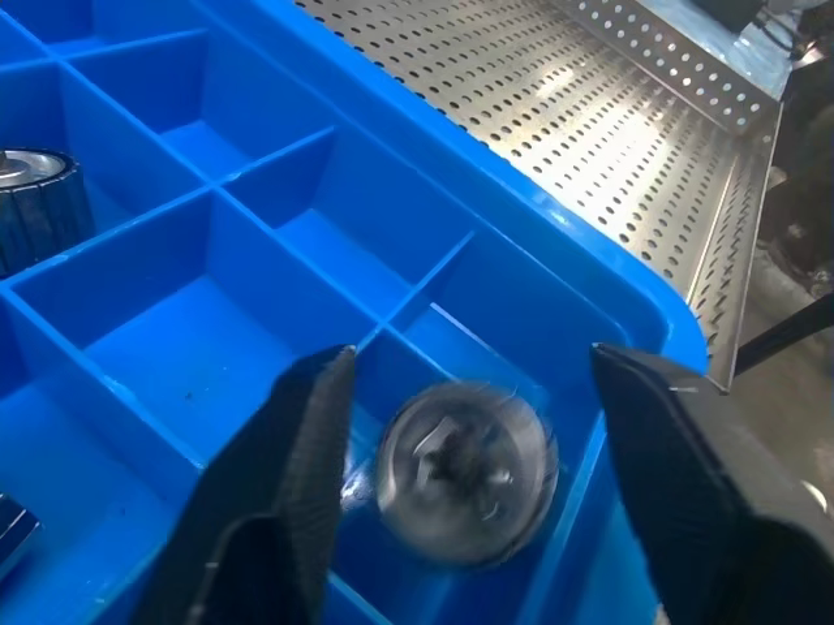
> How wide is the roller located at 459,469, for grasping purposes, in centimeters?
3.6
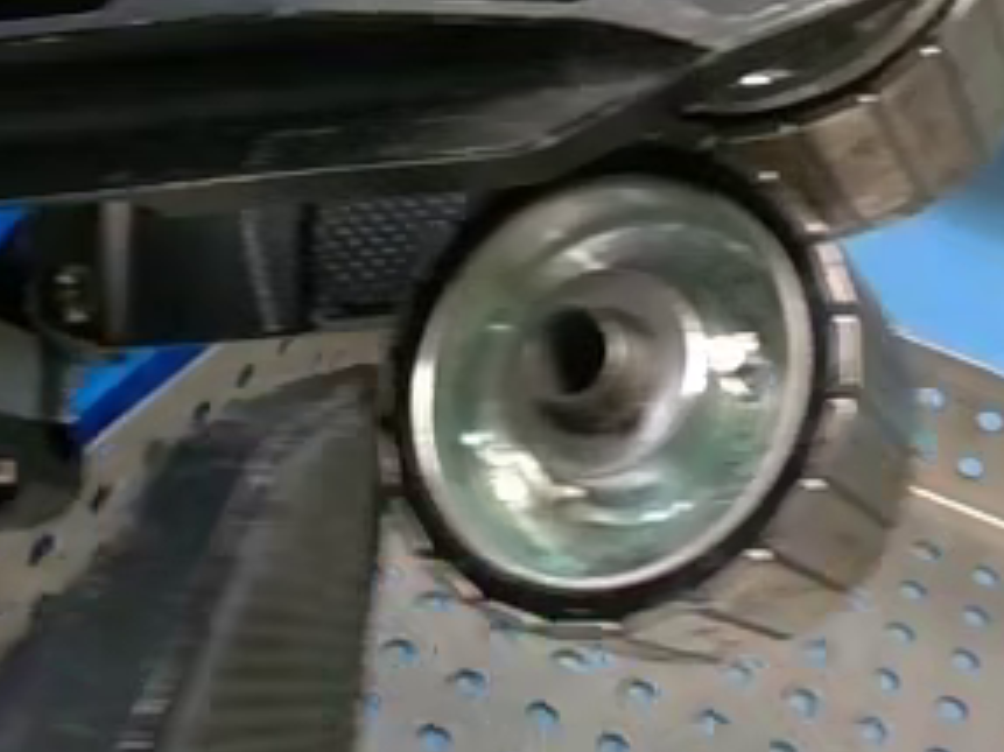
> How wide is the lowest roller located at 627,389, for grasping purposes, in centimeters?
3.8
